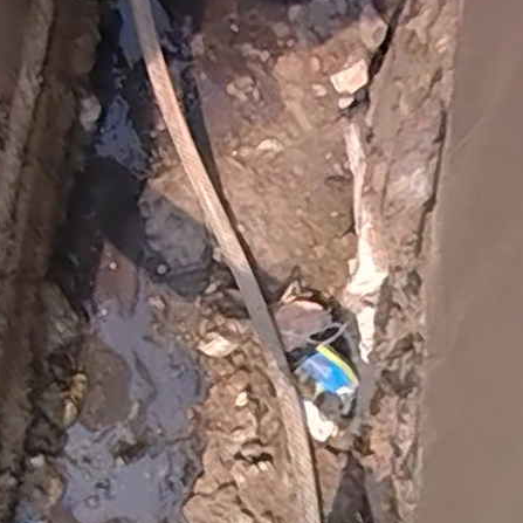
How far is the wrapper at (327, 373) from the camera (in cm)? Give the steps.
Opposite edges: (315, 347), (355, 390)
Real size ~ 6.4 cm
Size in the image = sqrt((355 - 315)**2 + (390 - 347)**2) = 59 px
Focal length ~ 830 px
Depth = focal length * real size / size in the image = 830 * 6.4 / 59 = 90.0 cm
